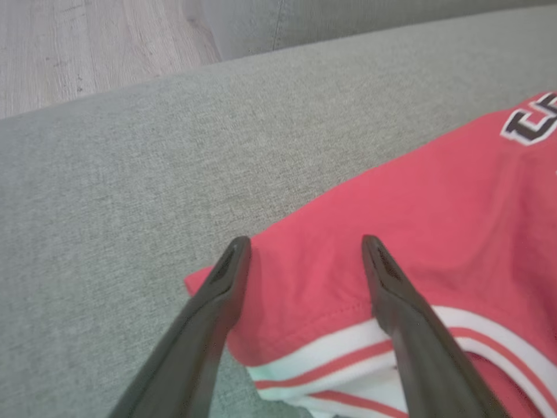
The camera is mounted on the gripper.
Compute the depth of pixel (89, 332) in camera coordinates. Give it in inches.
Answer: 4.9 in
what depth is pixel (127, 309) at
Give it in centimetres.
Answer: 12.8 cm
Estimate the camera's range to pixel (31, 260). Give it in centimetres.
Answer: 13.7 cm
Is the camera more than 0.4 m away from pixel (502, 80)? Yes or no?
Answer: no
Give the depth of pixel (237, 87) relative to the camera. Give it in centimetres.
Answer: 18.6 cm
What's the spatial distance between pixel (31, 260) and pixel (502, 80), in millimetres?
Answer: 316 mm
